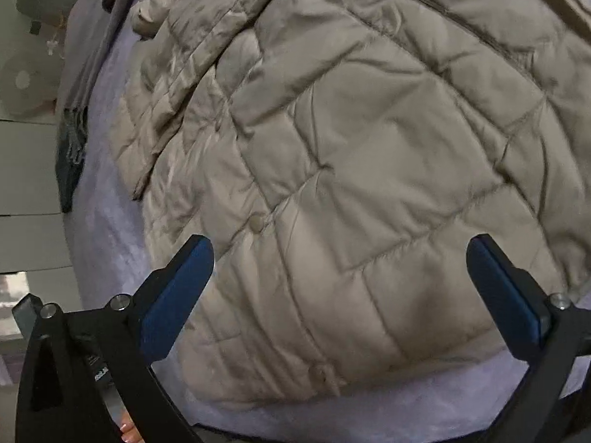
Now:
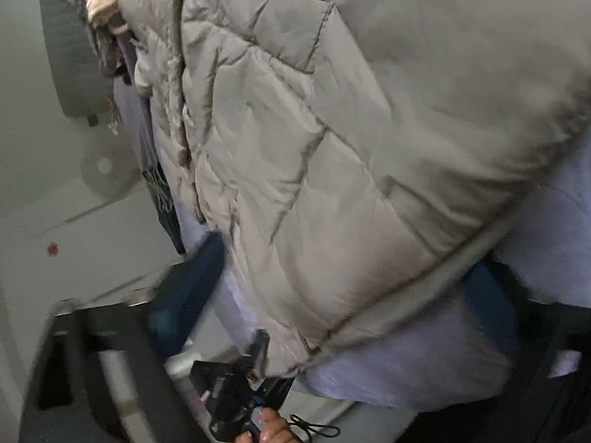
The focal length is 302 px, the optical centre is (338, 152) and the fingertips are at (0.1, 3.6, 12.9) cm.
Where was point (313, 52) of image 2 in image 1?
[517, 122]
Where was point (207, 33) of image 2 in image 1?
[333, 18]
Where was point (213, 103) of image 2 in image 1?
[308, 91]
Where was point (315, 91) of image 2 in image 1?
[513, 150]
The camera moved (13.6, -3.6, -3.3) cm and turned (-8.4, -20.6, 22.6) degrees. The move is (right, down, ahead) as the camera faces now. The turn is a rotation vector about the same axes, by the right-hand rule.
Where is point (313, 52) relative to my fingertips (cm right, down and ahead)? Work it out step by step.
In image 1: (517, 122)
Lens distortion: too large to triangulate
Depth ≈ 12.7 cm
Right of the camera ≈ -1.1 cm
Down from the camera ≈ -4.4 cm
From the fingertips = (right, down, depth) - fingertips = (-1.1, -4.4, 12.7) - (0.1, 3.6, 12.9) = (-1.2, -8.0, -0.2) cm
Between the fingers? no
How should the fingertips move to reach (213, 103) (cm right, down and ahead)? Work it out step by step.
In image 1: (308, 91)
Lens distortion: small
Without the rotation = (308, 91) rotated by (8.4, 20.6, -22.6) degrees = (385, 38)
Shift in x = 385 - 213 = 172 px
Pixels from centre = 385 - 338 = 47 px
Depth = (focal length * move right - pixels from centre * move ahead) / shift = (302 * 13.6 - 47 * (-3.3)) / 172 = (4107.2 - (-155.1)) / 172 = 4262.3 / 172 = 24.8 cm
Right of the camera ≈ -11.0 cm
Down from the camera ≈ -4.3 cm
From the fingertips = (right, down, depth) - fingertips = (-11.0, -4.3, 24.8) - (0.1, 3.6, 12.9) = (-11.1, -7.9, 11.9) cm
Between the fingers? no
